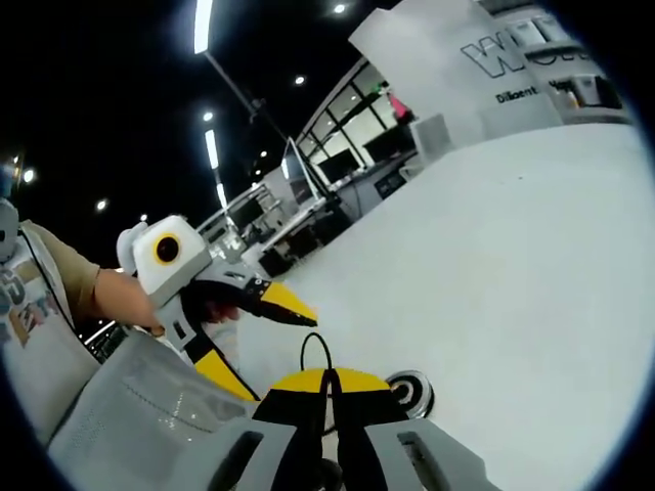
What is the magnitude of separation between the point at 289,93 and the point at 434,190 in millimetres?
3103

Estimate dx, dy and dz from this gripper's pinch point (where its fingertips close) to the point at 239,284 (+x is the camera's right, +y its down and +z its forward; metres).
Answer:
(-0.083, -0.041, 0.052)

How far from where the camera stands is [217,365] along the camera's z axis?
0.397ft

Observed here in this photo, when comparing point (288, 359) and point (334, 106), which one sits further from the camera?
point (334, 106)

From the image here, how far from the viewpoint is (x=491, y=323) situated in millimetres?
140

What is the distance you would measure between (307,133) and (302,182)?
3.769 m

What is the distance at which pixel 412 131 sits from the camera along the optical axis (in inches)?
47.61

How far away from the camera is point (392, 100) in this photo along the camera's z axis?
5.535 feet

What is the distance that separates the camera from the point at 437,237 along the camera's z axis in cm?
31.1

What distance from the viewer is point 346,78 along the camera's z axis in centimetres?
230.2

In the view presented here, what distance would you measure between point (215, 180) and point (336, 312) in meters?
4.104

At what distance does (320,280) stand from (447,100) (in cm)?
186.2

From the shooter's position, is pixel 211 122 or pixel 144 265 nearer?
pixel 144 265

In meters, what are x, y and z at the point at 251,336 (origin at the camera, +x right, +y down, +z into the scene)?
(-0.159, 0.153, 0.402)

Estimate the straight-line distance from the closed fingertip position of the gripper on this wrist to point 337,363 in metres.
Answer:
0.103

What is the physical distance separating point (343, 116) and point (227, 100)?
6.160 feet

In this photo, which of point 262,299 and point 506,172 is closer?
point 262,299

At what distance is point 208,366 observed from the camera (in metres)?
0.120

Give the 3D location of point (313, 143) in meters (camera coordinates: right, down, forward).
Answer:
(-0.318, -2.332, 3.843)

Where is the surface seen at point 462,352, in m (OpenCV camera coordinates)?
(0.107, 0.074, 0.140)

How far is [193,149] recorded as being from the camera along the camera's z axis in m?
2.303

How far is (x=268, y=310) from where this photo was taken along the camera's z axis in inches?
6.63

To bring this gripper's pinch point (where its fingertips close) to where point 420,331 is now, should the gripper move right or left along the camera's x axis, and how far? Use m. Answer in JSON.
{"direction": "right", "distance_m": 0.083}

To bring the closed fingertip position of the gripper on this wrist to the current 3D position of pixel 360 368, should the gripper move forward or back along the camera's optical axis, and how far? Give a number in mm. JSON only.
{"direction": "forward", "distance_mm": 65}

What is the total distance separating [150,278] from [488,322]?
0.293 m

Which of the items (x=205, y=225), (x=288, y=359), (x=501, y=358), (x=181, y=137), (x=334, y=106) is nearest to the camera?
(x=501, y=358)

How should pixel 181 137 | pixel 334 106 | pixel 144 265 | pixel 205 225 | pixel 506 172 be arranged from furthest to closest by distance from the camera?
pixel 205 225 > pixel 334 106 > pixel 181 137 > pixel 506 172 > pixel 144 265
